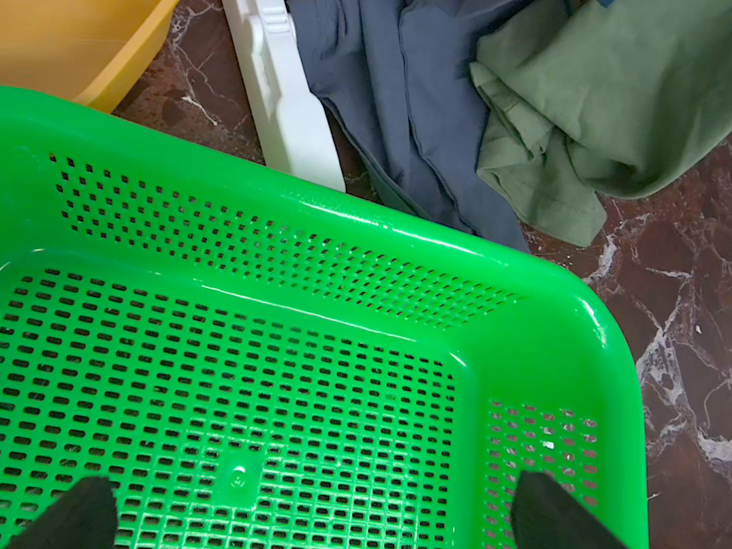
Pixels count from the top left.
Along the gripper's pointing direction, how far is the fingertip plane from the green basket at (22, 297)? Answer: 13.9 centimeters more.
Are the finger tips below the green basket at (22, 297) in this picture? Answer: Yes.
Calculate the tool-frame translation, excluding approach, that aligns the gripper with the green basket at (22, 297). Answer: Move 15.2 centimeters left and 4.5 centimeters down.
